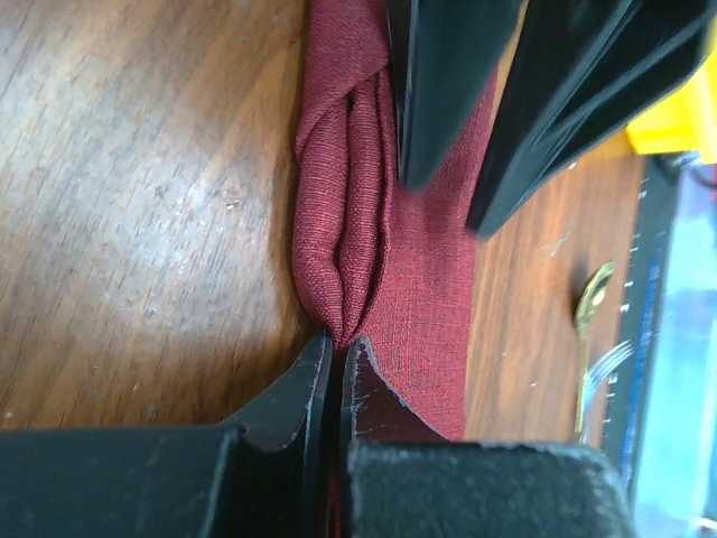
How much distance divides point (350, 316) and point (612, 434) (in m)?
0.36

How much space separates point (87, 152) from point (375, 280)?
8.8 centimetres

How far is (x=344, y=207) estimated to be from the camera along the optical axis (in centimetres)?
14.5

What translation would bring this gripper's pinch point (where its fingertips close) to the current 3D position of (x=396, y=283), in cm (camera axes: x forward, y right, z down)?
(1.3, 1.9, -2.1)

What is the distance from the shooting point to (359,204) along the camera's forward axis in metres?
0.14

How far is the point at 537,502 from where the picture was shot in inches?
1.19

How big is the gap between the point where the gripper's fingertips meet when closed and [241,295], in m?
0.04

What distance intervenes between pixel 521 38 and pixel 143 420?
5.26 inches

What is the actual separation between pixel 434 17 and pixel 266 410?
10.9 centimetres

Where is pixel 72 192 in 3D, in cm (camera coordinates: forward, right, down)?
(10.1, -6.8, -1.9)

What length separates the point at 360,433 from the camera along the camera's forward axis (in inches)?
2.85

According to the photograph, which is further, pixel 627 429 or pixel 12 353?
pixel 627 429

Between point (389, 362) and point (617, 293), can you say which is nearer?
point (389, 362)

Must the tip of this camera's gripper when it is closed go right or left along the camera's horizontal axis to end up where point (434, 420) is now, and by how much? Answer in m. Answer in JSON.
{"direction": "right", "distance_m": 0.036}

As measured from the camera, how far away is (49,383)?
9.9cm

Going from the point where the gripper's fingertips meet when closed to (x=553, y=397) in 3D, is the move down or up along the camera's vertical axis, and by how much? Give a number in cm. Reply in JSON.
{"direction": "down", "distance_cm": 6.1}

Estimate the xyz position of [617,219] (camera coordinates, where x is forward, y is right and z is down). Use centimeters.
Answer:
(37.9, 22.1, -4.7)

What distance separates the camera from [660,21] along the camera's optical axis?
0.11 metres

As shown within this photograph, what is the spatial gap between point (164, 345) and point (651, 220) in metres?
0.48

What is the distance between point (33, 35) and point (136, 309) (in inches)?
2.56

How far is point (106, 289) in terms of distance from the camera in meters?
0.11

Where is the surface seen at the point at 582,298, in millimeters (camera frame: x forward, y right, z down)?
(306, 152, 18)

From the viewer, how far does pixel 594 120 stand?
13.3 cm

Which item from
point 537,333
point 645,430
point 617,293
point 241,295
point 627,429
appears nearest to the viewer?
point 241,295

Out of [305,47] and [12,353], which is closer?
[12,353]

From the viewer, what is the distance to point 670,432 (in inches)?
20.90

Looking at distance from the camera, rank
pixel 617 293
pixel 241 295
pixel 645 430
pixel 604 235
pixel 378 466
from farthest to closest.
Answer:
pixel 645 430 > pixel 617 293 > pixel 604 235 > pixel 241 295 > pixel 378 466
